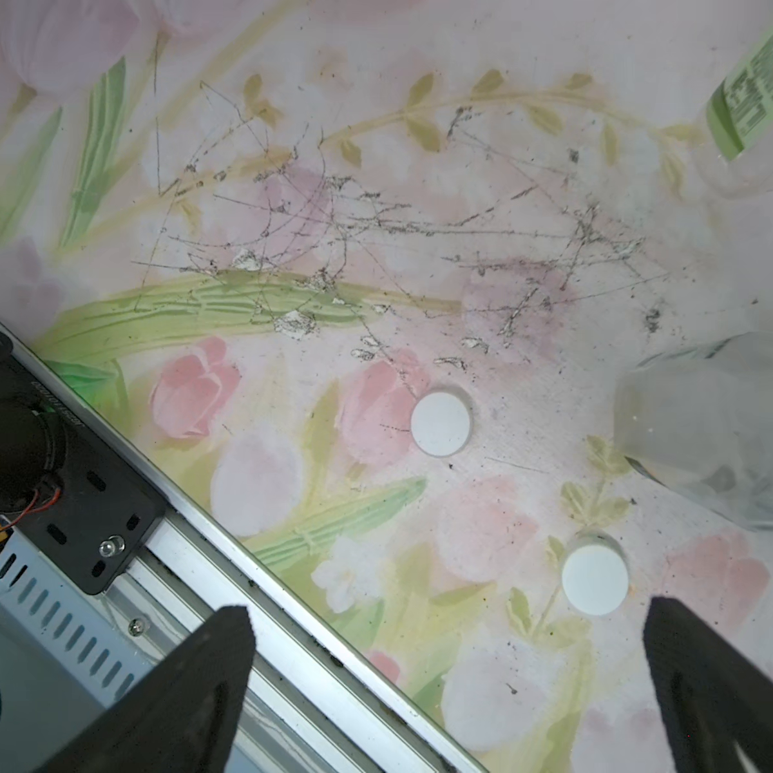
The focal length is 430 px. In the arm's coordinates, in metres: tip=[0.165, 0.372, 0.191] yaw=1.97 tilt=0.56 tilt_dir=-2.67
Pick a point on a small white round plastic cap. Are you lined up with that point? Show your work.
Small white round plastic cap: pixel (443, 414)
Going straight down, the gripper lands at: (458, 493)
Offset right in the image: about -0.009 m
Offset up in the image: about 0.046 m
Image right, in the arm's axes = (cos(yaw), sin(yaw)) = (cos(1.97), sin(1.97)) = (-0.389, 0.921)
Image up, in the arm's axes = (-sin(yaw), cos(yaw)) = (-0.921, -0.389)
Move = offset right * image right + offset up * image up = -0.009 * (-0.389, 0.921) + 0.046 * (-0.921, -0.389) = (-0.039, -0.026) m
New position = tip + move = (0.165, 0.372) + (-0.039, -0.026) = (0.126, 0.346) m
Length of the move = sqrt((-0.039)^2 + (-0.026)^2) = 0.047 m
Lined up (within 0.02 m)? 0.047 >= 0.02, so no
